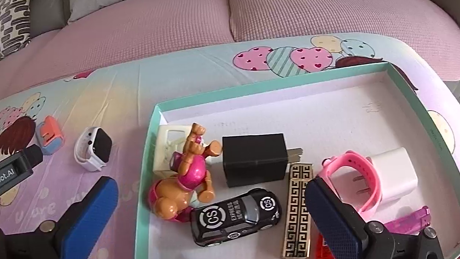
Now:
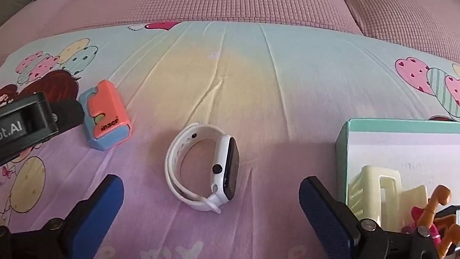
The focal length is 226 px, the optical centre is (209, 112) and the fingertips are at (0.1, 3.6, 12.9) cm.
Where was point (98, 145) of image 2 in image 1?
[46, 151]
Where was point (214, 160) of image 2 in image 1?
[90, 140]
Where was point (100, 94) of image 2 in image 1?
[46, 124]
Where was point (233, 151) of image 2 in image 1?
[98, 134]
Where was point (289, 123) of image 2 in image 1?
[139, 118]
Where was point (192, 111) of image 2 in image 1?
[92, 123]
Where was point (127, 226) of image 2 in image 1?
[61, 189]
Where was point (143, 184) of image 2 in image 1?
[68, 165]
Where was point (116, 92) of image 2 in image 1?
[55, 121]
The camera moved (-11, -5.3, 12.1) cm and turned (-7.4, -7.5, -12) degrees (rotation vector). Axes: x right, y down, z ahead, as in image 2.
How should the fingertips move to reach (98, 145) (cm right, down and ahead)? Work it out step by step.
Match in image 1: (46, 151)
Lens distortion: significant, but it mostly cancels in the depth
Without the rotation = (46, 151) rotated by (7.4, 7.5, 12) degrees = (87, 91)
Shift in y = 91 − 145 = -54 px
Pixels from centre = 91 − 112 = -21 px
Depth = (focal length × move down − pixels from centre × move ahead) ÷ shift = (226 × (-5.3) − (-21) × 12.1) ÷ (-54) = (-1197.8 − (-254.1)) ÷ (-54) = -943.7 ÷ (-54) = 17.5 cm
Right of the camera ≈ -9.5 cm
Down from the camera ≈ 2.8 cm
Offset = (right, down, depth) − fingertips = (-9.5, 2.8, 17.5) − (0.1, 3.6, 12.9) = (-9.6, -0.8, 4.6) cm
If I closed now, would that point be between the fingertips? no
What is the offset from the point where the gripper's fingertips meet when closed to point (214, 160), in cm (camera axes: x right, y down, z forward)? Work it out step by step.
Match in image 1: (90, 140)
Lens distortion: too large to triangulate
Depth ≈ 13.0 cm
Right of the camera = (x − centre x) × depth ÷ focal length = (214 − 209) × 13.0 ÷ 226 = 0.3 cm
Down from the camera = (y − centre y) × depth ÷ focal length = (160 − 112) × 13.0 ÷ 226 = 2.8 cm
Offset = (right, down, depth) − fingertips = (0.3, 2.8, 13.0) − (0.1, 3.6, 12.9) = (0.2, -0.8, 0.1) cm
If I closed now, would that point be between the fingertips? yes
